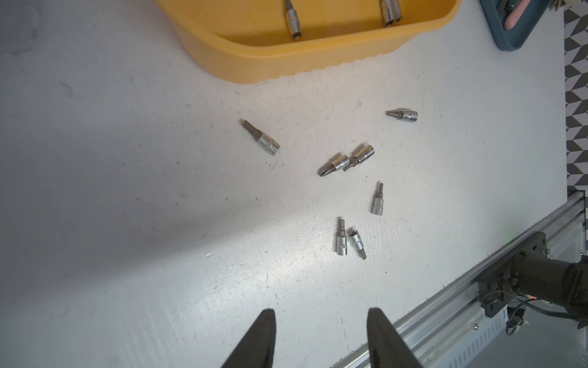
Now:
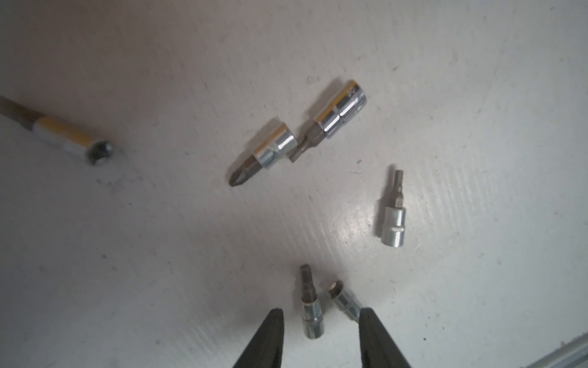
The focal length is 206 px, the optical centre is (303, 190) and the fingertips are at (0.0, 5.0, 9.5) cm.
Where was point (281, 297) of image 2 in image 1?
[327, 235]
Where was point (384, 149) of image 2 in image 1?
[376, 174]
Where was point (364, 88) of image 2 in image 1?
[374, 148]
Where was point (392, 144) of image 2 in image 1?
[379, 172]
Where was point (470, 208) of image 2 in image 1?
[405, 207]
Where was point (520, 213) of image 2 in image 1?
[423, 213]
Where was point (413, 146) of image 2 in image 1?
[386, 175]
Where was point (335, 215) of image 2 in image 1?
[355, 199]
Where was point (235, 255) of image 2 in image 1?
[312, 209]
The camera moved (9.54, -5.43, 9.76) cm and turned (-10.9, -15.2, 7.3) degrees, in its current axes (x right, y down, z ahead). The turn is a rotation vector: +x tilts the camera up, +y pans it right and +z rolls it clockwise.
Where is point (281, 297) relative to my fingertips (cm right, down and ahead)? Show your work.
In image 1: (327, 235)
Lens distortion: small
Corrected for the turn = (327, 235) rotated by (10.9, 15.2, -7.3) degrees = (388, 190)
Parallax in x = 388 - 281 = 107 px
Pixels from centre = 388 - 303 = 85 px
Depth = (focal length * move right - pixels from centre * move ahead) / parallax = (206 * 9.54 - 85 * 9.76) / 107 = (1965.24 - 829.6) / 107 = 1135.64 / 107 = 10.6 cm
Right of the camera: about -1.1 cm
Down from the camera: about 5.2 cm
Offset = (right, down, depth) - fingertips = (-1.1, 5.2, 10.6) - (0.0, 5.0, 9.5) = (-1.1, 0.2, 1.1) cm
Between the fingers? maybe
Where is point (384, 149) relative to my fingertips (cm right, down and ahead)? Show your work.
In image 1: (376, 174)
Lens distortion: small
Corrected for the turn = (376, 174) rotated by (10.9, 15.2, -7.3) degrees = (445, 113)
Parallax in x = 445 - 384 = 61 px
Pixels from centre = 445 - 303 = 142 px
Depth = (focal length * move right - pixels from centre * move ahead) / parallax = (206 * 9.54 - 142 * 9.76) / 61 = (1965.24 - 1385.92) / 61 = 579.32 / 61 = 9.5 cm
Right of the camera = (x - centre x) * depth / focal length = (384 - 303) * 9.5 / 206 = 3.7 cm
Down from the camera = (y - centre y) * depth / focal length = (149 - 190) * 9.5 / 206 = -1.9 cm
Offset = (right, down, depth) - fingertips = (3.7, -1.9, 9.5) - (0.0, 5.0, 9.5) = (3.7, -6.9, 0.0) cm
Between the fingers? no
